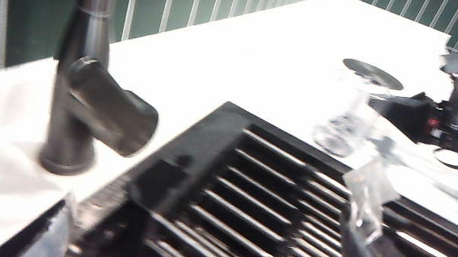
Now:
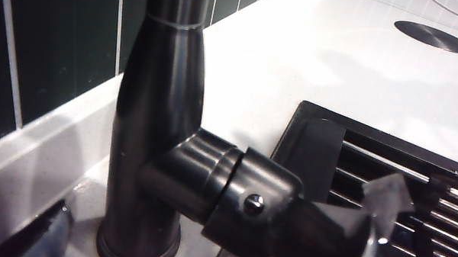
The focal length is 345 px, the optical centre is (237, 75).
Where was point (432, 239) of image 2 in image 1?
[305, 214]
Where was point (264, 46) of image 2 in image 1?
[213, 60]
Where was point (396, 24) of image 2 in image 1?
[345, 60]
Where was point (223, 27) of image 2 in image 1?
[172, 38]
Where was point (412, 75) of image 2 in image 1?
[333, 98]
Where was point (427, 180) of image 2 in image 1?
[303, 165]
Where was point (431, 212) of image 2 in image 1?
[304, 191]
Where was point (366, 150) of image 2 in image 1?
[264, 140]
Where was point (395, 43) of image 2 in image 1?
[333, 74]
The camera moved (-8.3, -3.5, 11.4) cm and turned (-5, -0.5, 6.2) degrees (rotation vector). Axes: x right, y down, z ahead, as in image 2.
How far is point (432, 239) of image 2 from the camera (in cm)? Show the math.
Match in image 1: (305, 214)
Lens distortion: small
Without the rotation = (305, 214) rotated by (5, 0.5, -6.2) degrees = (319, 172)
Shift in x = 319 - 432 = -113 px
Pixels from centre = 319 - 237 = 82 px
Depth = (focal length * move right - pixels from centre * move ahead) / shift = (345 * (-8.3) - 82 * 11.4) / (-113) = (-2863.5 - 934.8) / (-113) = -3798.3 / (-113) = 33.6 cm
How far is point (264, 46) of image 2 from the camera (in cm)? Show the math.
Match in image 1: (213, 60)
Lens distortion: small
Without the rotation = (213, 60) rotated by (5, 0.5, -6.2) degrees = (213, 32)
Shift in x = 213 - 264 = -51 px
Pixels from centre = 213 - 237 = -24 px
Depth = (focal length * move right - pixels from centre * move ahead) / shift = (345 * (-8.3) - (-24) * 11.4) / (-51) = (-2863.5 - (-273.6)) / (-51) = -2589.9 / (-51) = 50.8 cm
